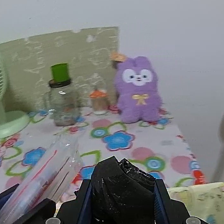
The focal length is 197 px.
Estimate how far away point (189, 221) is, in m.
0.076
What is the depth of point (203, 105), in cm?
74.4
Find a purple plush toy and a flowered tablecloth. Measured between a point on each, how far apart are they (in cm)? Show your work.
Purple plush toy: pixel (139, 90), depth ≈ 57.0 cm
Flowered tablecloth: pixel (118, 140), depth ≈ 51.9 cm
Offset in the image plane ≈ 15.7 cm
Depth offset = 57.0 − 51.9 = 5.1 cm
Straight-line distance = √(offset in the image plane² + depth offset²) = √(15.7² + 5.1²) = 16.5 cm
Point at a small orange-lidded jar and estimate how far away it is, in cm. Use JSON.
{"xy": [99, 98], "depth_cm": 60.8}
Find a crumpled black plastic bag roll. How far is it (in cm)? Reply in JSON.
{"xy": [124, 201], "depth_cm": 10.0}
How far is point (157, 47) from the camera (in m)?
0.619
